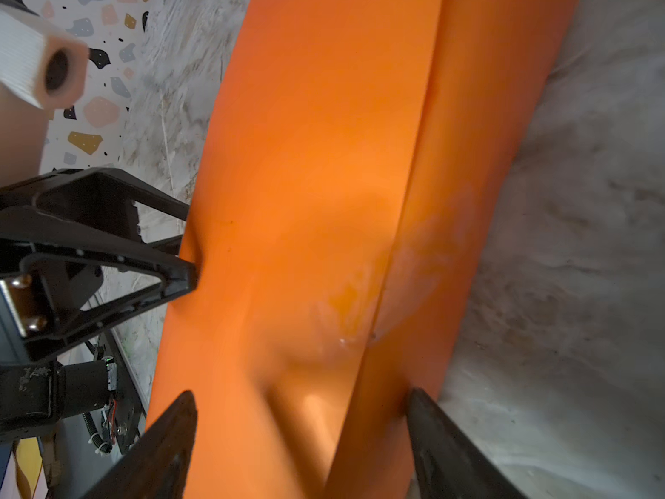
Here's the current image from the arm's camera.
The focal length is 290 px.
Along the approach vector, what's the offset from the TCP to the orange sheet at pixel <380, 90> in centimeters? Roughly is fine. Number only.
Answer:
3
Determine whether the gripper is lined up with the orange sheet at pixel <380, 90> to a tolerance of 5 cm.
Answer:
nope
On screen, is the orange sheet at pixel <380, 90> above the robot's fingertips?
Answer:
yep
